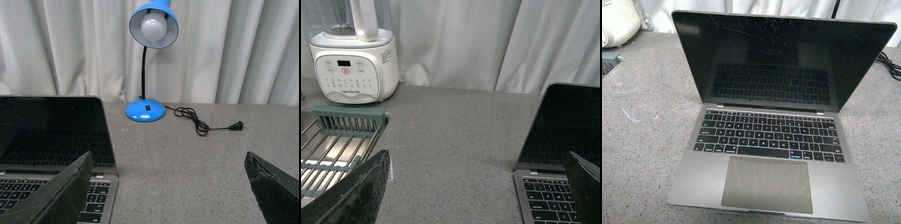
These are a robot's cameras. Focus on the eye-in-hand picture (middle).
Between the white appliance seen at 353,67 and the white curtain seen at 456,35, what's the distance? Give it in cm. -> 29.8
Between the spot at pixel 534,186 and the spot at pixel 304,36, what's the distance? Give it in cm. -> 76.7
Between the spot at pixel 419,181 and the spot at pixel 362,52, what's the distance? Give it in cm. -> 33.6
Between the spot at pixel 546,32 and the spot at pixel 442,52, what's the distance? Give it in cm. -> 31.8
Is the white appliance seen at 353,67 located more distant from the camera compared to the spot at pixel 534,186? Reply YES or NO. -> YES.
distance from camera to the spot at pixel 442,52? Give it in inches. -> 26.5
